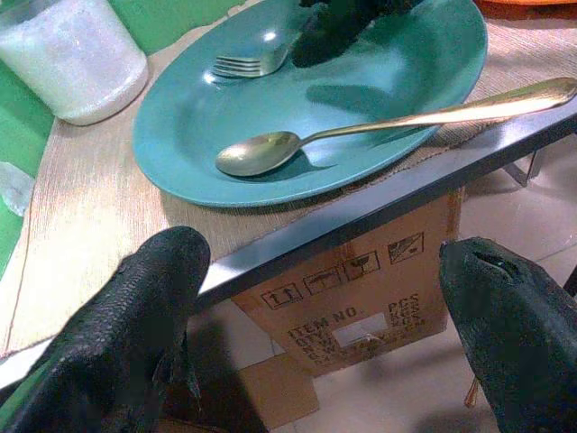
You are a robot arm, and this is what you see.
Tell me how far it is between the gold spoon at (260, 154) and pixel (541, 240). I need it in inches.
I get 32.1 in.
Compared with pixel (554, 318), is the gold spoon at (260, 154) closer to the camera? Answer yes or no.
No
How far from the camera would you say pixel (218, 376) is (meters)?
Estimated at 0.845 m.
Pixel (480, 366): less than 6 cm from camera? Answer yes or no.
No
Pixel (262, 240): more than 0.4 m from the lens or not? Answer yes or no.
No
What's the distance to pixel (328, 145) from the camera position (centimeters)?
22.3 cm, roughly.
